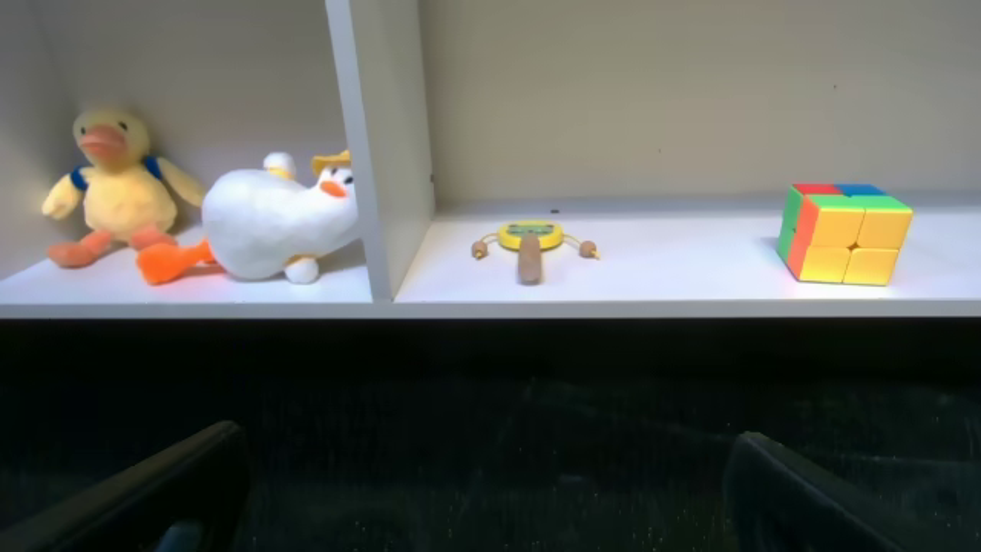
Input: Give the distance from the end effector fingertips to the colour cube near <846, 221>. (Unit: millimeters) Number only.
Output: 293
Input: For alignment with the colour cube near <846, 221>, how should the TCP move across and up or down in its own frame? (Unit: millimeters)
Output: right: 207 and down: 34
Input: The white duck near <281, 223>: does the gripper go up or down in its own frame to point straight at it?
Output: down
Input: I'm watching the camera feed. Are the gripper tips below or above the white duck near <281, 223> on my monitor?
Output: below
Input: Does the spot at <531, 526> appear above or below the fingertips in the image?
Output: below
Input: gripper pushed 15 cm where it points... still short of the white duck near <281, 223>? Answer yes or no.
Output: yes
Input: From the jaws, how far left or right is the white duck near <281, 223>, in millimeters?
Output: left: 139
